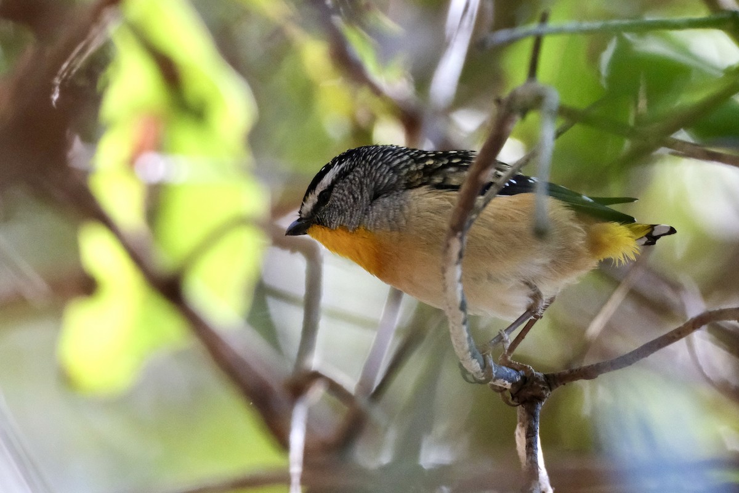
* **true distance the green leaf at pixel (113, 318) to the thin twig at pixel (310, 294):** 6.5 centimetres
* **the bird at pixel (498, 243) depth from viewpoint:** 22.3 centimetres
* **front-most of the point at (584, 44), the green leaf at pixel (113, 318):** the point at (584, 44)
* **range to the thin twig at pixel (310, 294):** 29.4 centimetres
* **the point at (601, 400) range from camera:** 29.0 centimetres
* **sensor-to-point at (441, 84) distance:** 31.2 centimetres
